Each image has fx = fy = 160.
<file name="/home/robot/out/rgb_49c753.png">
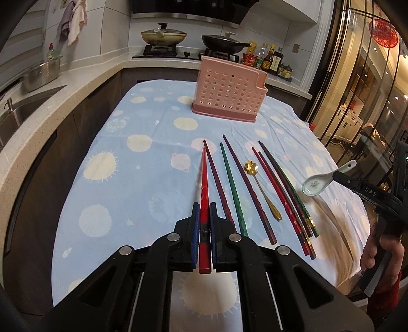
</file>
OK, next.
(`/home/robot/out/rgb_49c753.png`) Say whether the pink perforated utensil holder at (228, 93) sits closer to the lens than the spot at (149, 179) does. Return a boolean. false
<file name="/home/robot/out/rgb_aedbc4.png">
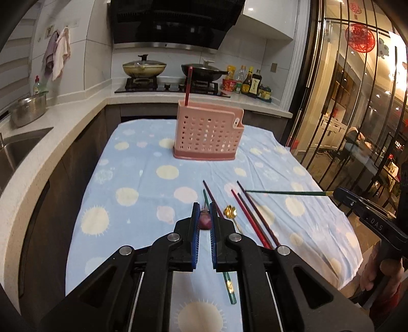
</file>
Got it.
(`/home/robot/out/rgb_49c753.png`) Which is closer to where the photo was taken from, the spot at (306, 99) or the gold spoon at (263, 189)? gold spoon at (263, 189)
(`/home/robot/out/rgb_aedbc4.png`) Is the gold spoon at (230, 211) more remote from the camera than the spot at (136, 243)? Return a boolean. true
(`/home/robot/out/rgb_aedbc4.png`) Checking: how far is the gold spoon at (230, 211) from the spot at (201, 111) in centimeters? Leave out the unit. 23.0
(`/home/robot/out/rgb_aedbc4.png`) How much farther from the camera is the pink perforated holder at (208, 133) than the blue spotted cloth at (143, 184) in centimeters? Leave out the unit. 7.2
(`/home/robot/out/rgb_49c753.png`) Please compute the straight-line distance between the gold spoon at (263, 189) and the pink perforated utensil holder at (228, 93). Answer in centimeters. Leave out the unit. 24.3
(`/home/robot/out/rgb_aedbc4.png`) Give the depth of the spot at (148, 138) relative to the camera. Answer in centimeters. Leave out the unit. 48.2
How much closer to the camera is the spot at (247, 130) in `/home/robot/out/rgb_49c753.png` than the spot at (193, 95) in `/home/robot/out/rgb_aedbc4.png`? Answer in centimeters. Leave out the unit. 49.8
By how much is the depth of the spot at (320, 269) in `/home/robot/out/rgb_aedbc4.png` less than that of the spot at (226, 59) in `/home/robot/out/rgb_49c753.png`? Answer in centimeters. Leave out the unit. 74.8
